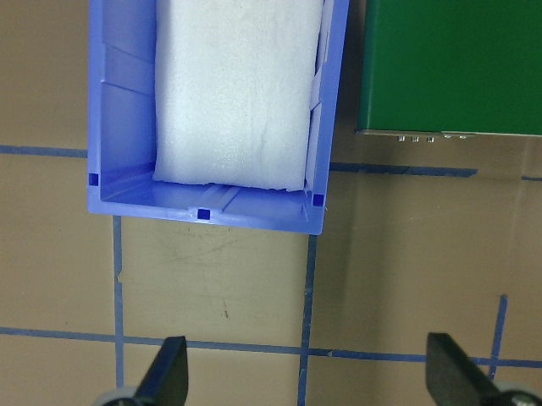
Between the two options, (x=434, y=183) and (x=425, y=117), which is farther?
(x=434, y=183)

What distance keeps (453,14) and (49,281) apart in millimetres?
540

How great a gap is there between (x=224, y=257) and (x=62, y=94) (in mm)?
269

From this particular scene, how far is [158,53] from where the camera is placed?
40.6 centimetres

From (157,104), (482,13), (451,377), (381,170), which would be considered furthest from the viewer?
(381,170)

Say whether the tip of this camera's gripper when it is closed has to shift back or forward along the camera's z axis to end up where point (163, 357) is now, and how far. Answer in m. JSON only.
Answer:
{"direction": "back", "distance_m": 0.032}

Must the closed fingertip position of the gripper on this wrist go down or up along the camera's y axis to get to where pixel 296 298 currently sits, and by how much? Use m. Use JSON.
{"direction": "down", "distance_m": 0.059}

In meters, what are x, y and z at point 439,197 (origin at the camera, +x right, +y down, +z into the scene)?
(0.195, -0.008, 0.461)

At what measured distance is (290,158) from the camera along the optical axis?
1.384ft

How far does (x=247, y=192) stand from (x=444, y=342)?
308mm

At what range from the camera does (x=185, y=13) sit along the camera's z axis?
1.310 ft

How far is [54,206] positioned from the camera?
0.479m

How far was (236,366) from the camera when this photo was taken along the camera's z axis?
0.510 meters

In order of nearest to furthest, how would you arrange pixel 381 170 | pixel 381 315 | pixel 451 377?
pixel 451 377, pixel 381 170, pixel 381 315

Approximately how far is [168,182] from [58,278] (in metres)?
0.206

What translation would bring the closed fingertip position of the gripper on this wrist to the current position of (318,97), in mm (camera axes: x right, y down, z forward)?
(29, -156, 201)

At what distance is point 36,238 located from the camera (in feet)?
1.598

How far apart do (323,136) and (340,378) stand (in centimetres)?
34.2

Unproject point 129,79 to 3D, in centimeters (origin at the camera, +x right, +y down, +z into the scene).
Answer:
(-13.2, -11.5, 35.9)

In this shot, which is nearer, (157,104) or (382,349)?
(157,104)

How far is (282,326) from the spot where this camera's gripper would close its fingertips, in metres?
0.351

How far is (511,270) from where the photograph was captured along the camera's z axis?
18.71 inches

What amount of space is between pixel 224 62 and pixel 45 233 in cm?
30.6

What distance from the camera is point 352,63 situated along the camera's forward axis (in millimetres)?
435

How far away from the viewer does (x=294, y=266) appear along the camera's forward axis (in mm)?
482

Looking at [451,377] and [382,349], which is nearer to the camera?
[451,377]

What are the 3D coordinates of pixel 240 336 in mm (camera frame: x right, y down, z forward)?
(-41, 168, 501)
